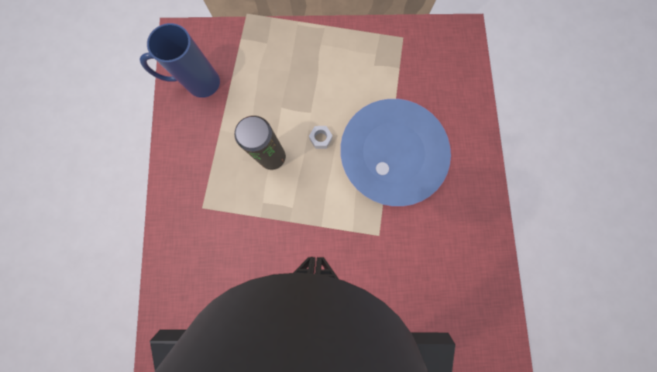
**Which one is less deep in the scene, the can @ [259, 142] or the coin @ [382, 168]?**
can

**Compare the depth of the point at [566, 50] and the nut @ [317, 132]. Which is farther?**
point at [566, 50]

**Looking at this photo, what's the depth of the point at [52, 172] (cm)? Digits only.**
107.2

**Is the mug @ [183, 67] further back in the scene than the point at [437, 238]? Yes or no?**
No

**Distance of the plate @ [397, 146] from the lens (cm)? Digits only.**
47.3

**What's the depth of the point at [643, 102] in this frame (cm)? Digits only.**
117.5

